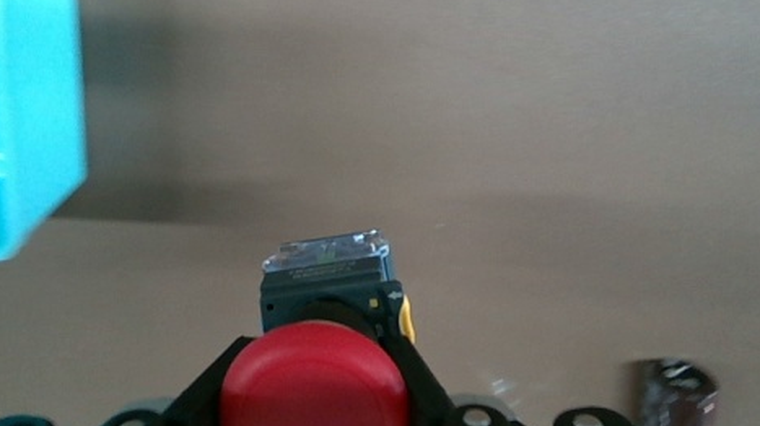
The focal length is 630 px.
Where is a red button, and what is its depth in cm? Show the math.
Location: (313, 397)
Opposite edges: (220, 412), (407, 412)
Apparent span = 407 - 220 = 187 px
True span ~ 3.7 cm
Distance = focal length * true span / apparent span = 630 * 3.7 / 187 = 12.5 cm
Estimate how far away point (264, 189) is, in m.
0.285
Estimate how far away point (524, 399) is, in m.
0.303
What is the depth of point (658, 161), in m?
0.279
